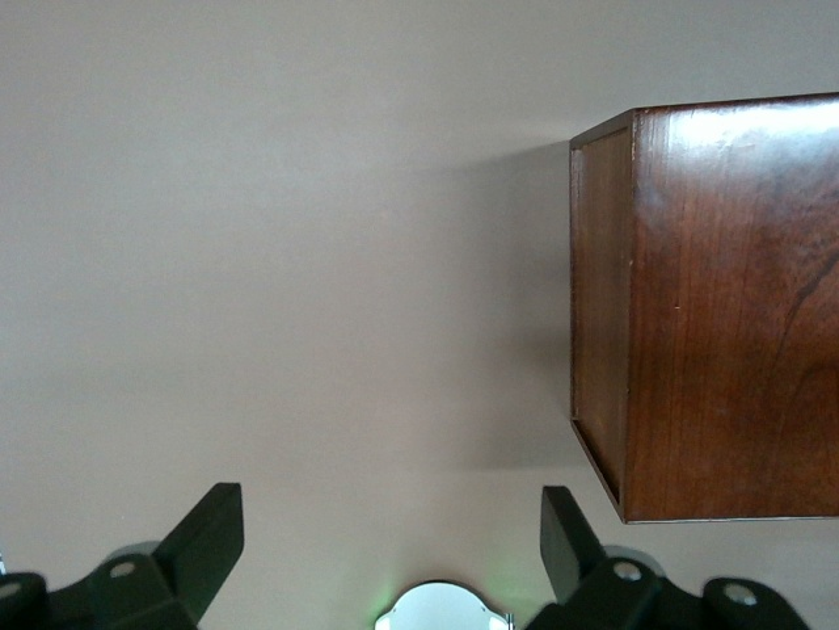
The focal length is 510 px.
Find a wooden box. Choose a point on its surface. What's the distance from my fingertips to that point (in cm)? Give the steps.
Where the fingertips would meet: pixel (391, 513), depth: about 16.4 cm
Wooden box: pixel (705, 204), depth: about 37.9 cm
Ahead = object depth - fingertip depth = 37.9 - 16.4 = 21.5 cm
Right of the fingertips: about 22.3 cm
Down from the fingertips: about -15.0 cm
Straight-line distance = sqrt(ahead^2 + right^2 + down^2) = sqrt(21.5^2 + 22.3^2 + (-15.0)^2) = 34.4 cm
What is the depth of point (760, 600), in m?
0.093
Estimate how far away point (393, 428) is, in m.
0.662
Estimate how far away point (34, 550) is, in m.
0.732
